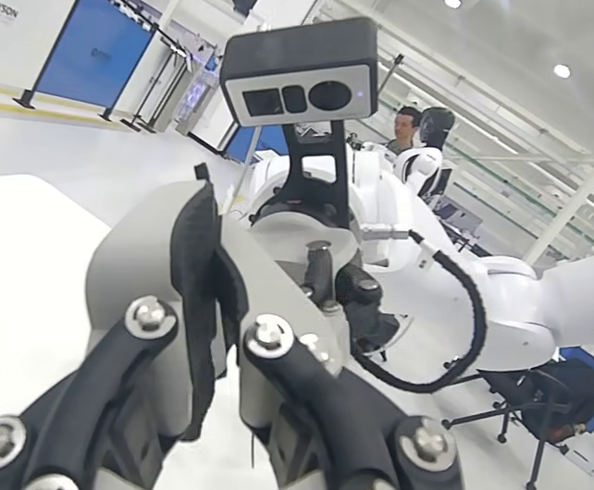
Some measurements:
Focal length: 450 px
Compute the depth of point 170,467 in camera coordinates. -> Around 40 centimeters.
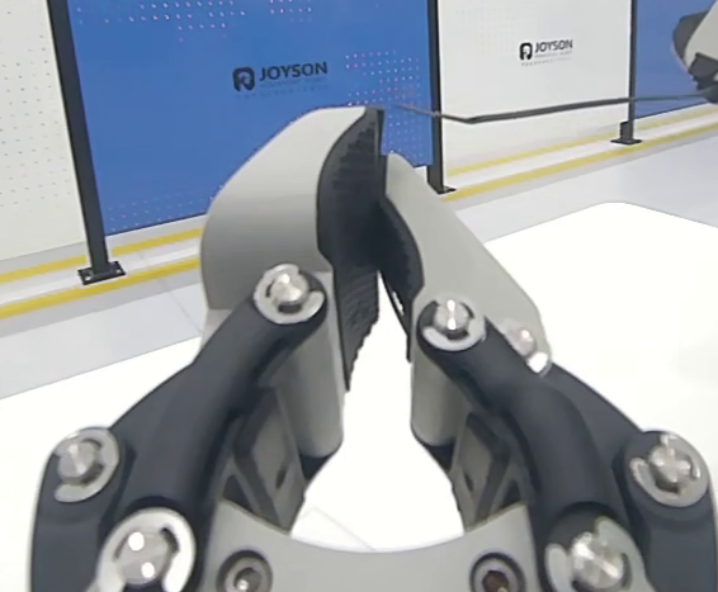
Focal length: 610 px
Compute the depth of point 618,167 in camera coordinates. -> Around 287 centimeters.
